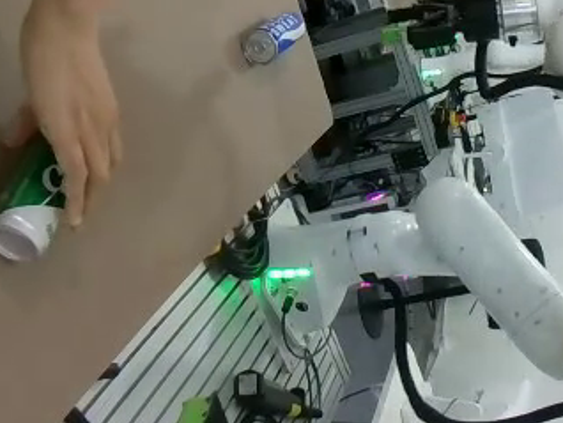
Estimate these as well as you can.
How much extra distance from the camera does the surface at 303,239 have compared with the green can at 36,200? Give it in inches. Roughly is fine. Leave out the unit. 23
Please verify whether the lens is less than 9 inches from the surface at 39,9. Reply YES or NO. NO
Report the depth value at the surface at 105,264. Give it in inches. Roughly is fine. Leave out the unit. 25
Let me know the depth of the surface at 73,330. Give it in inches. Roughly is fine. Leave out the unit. 22
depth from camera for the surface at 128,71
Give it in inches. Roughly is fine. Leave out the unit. 28
